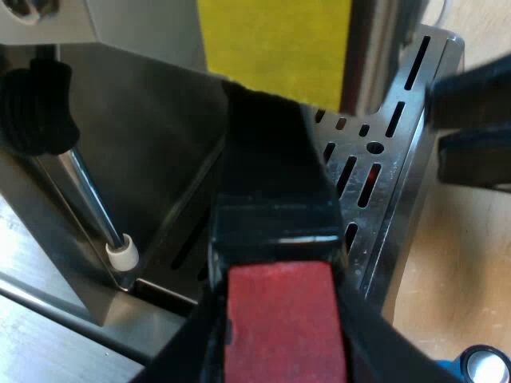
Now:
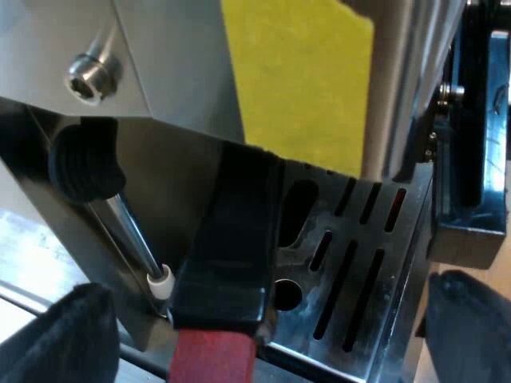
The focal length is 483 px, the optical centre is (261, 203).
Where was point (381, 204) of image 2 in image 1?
[354, 180]
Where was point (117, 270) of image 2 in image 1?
[73, 237]
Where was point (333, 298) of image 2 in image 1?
hidden
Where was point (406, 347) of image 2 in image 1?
hidden
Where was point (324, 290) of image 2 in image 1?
hidden
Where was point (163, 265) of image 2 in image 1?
[123, 234]
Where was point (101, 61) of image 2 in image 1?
out of view
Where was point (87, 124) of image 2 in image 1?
[36, 70]
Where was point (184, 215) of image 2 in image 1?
[148, 183]
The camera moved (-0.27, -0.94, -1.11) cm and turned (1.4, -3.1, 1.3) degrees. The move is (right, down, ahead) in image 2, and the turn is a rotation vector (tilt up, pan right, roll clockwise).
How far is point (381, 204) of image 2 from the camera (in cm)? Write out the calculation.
In image 1: (354, 180)
Lens distortion: small
With the camera's turn undone = (354, 180) rotated by (-1.4, 3.1, -1.3) degrees = (381, 189)
Disparity in y = 189 − 204 = -15 px
Pixels from centre = 189 − 203 = -14 px
Depth = (focal length × move down − pixels from centre × move ahead) ÷ disparity = (483 × (-0.94) − (-14) × (-1.11)) ÷ (-15) = (-454.02 − 15.54) ÷ (-15) = -469.56 ÷ (-15) = 31.3 cm
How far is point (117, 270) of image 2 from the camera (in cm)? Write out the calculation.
In image 1: (73, 237)
Lens distortion: small
With the camera's turn undone = (73, 237) rotated by (-1.4, 3.1, -1.3) degrees = (103, 252)
Disparity in y = 252 − 270 = -18 px
Pixels from centre = 252 − 203 = 49 px
Depth = (focal length × move down − pixels from centre × move ahead) ÷ disparity = (483 × (-0.94) − 49 × (-1.11)) ÷ (-18) = (-454.02 − (-54.39)) ÷ (-18) = -399.63 ÷ (-18) = 22.2 cm
